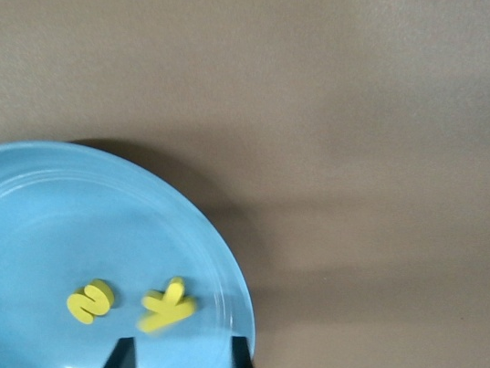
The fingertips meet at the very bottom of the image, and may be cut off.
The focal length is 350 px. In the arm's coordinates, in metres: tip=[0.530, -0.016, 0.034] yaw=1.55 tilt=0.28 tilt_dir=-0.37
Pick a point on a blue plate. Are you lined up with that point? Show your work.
Blue plate: at (2, 210)
Going straight down, the gripper lands at: (192, 315)
Offset right in the image ≈ -0.099 m
Offset up in the image ≈ 0.059 m
Image right, in the arm's axes = (cos(yaw), sin(yaw)) = (cos(1.55), sin(1.55)) = (0.021, 1.000)
Image up, in the arm's axes = (-sin(yaw), cos(yaw)) = (-1.000, 0.021)
Move = offset right × image right + offset up × image up = -0.099 × (0.021, 1.000) + 0.059 × (-1.000, 0.021) = (-0.061, -0.098) m
Target = tip + move = (0.530, -0.016) + (-0.061, -0.098) = (0.469, -0.114) m
Distance to move = √((-0.061)² + (-0.098)²) = 0.115 m
Lined up (within 0.02 m)? 0.115 ≥ 0.02, so no
